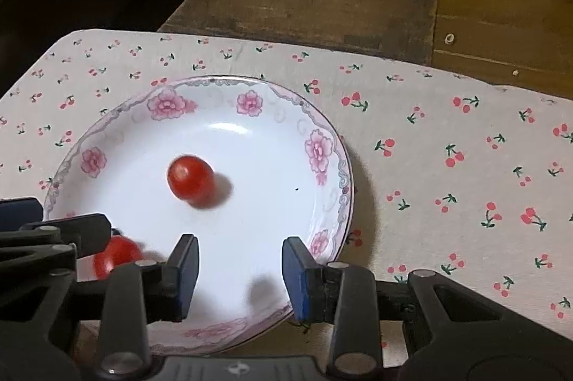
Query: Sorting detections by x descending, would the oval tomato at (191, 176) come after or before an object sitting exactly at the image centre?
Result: after
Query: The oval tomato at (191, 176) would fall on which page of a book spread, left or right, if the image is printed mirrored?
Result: right
